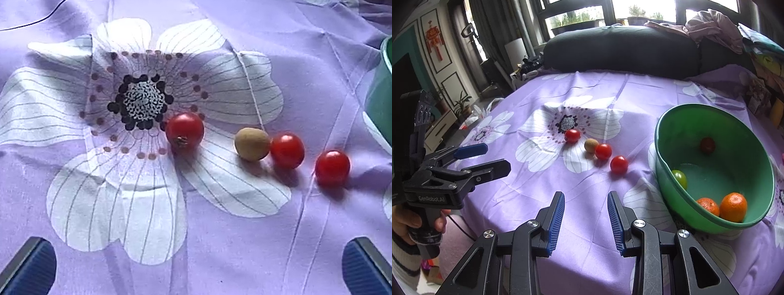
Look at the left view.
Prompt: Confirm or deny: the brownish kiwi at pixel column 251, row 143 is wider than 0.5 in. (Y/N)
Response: Y

